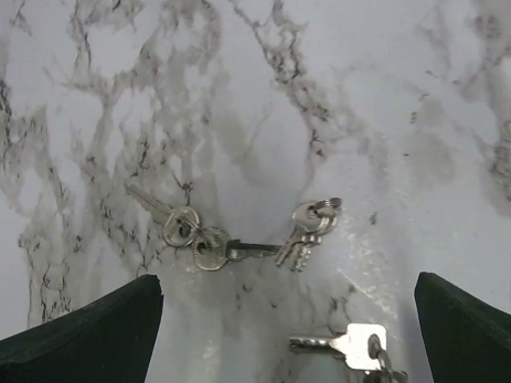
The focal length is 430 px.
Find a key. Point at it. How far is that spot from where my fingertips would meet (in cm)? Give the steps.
Where the fingertips would meet: at (287, 283), depth ≈ 14.9 cm
Key: at (350, 346), depth ≈ 18.2 cm
Forward = object depth - fingertip depth = 18.2 - 14.9 = 3.3 cm
Right of the fingertips ≈ 2.5 cm
Down from the fingertips ≈ 3.1 cm
Total distance = √(forward² + right² + down²) = √(3.3² + 2.5² + 3.1²) = 5.2 cm
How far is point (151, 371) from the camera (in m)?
0.19
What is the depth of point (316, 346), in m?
0.18
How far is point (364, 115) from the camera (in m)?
0.21
